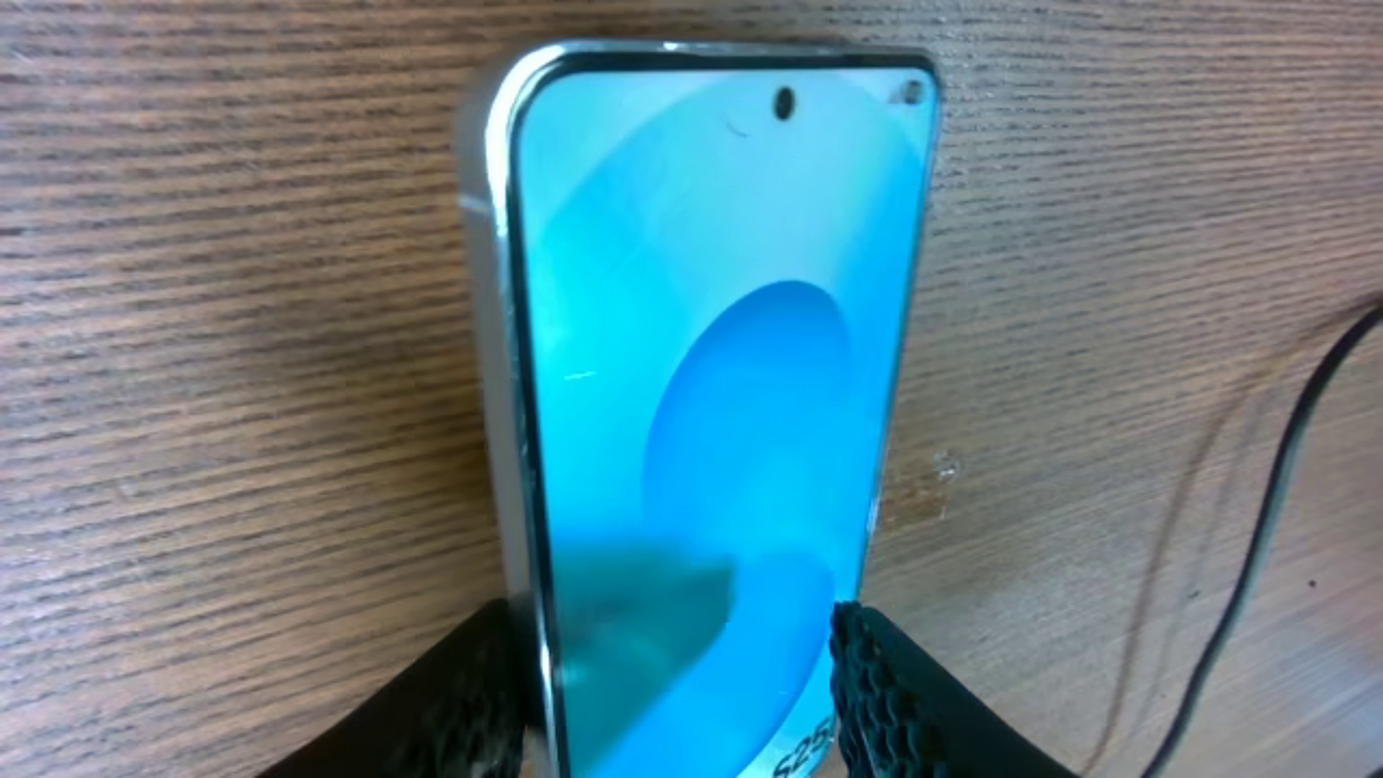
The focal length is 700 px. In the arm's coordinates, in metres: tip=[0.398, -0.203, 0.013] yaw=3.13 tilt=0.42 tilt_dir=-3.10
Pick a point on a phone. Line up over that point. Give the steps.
Phone: pixel (694, 173)
Spot straight below the gripper: (668, 608)
Error right in the image ≈ 0.003 m
Error up in the image ≈ 0.060 m
Image right, in the arm's axes = (cos(yaw), sin(yaw)) = (cos(3.13), sin(3.13)) = (-1.000, 0.012)
Image up, in the arm's axes = (-sin(yaw), cos(yaw)) = (-0.012, -1.000)
Move = error right × image right + error up × image up = 0.003 × (-1.000, 0.012) + 0.060 × (-0.012, -1.000) = (-0.004, -0.060) m
Goal = tip + move = (0.398, -0.203) + (-0.004, -0.060) = (0.394, -0.263) m
Distance to move = √((-0.004)² + (-0.060)²) = 0.060 m
Already lined up (within 0.02 m)? 0.060 ≥ 0.02, so no
